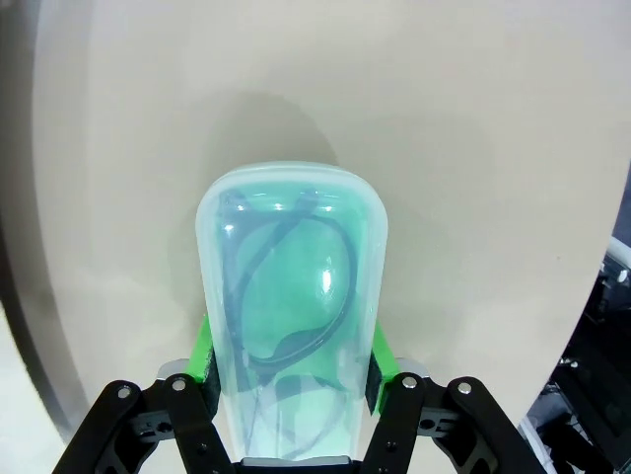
Question: Need to know if the spot at pixel (490,417) is further from the camera than the spot at pixel (363,227). Reply YES or NO.
Answer: NO

Question: Hey, which is nearer the camera, the spot at pixel (34,147) or the spot at pixel (16,305)?
Answer: The spot at pixel (34,147)

Question: How far is it from the spot at pixel (490,417) over to the spot at pixel (26,121)?
Answer: 214 millimetres

Question: Can you tell how far the spot at pixel (136,218) is from the camera?
Answer: 141 millimetres

Question: Taking depth into account, what's the distance between the spot at pixel (34,147) and the spot at pixel (136,218)?
Answer: 65 millimetres

Question: Calculate the distance from the spot at pixel (186,182) to the spot at pixel (16,305).
Answer: 142 millimetres

Question: Range to the spot at pixel (186,182)?
Answer: 137 millimetres

Question: What distance is the spot at pixel (26,121) from the camera at?
Answer: 119 millimetres

